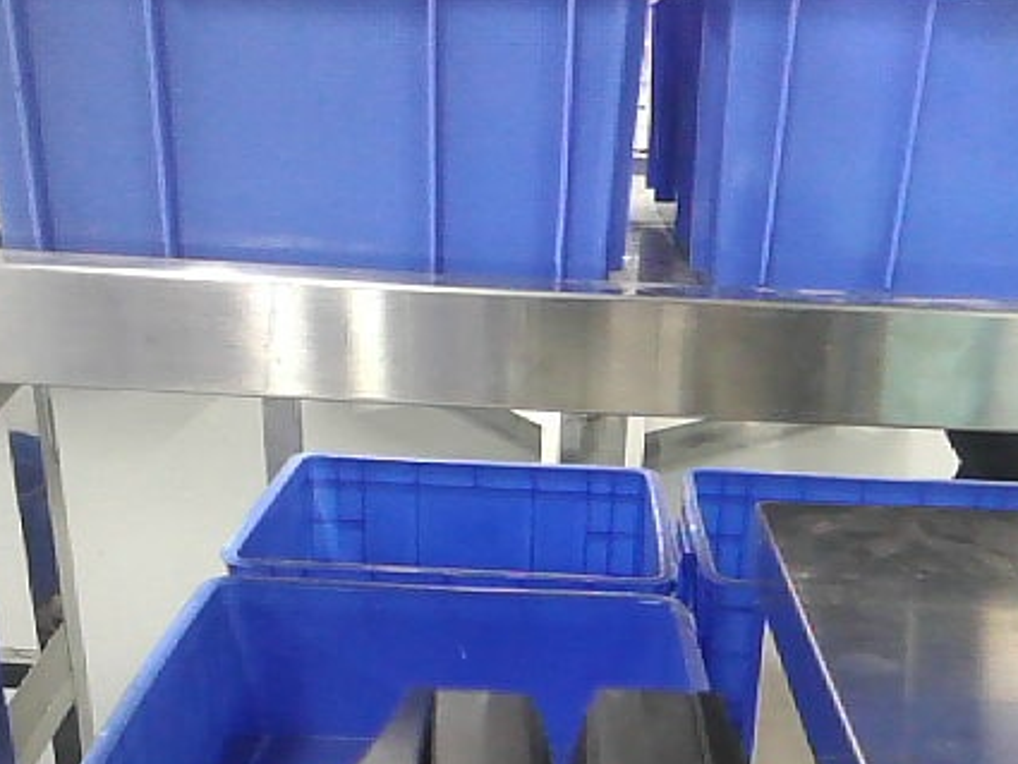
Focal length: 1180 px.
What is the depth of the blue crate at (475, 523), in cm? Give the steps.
True size ≈ 40.1 cm
Edge pixels: (251, 514), (675, 532)
Apparent size = sqrt((675 - 251)^2 + (532 - 514)^2) = 424 px
Distance from the camera = focal length * true size / apparent size = 1180 * 40.1 / 424 = 111.6 cm
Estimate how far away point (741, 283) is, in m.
0.609
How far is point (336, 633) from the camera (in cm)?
100.3
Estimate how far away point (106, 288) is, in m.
0.557
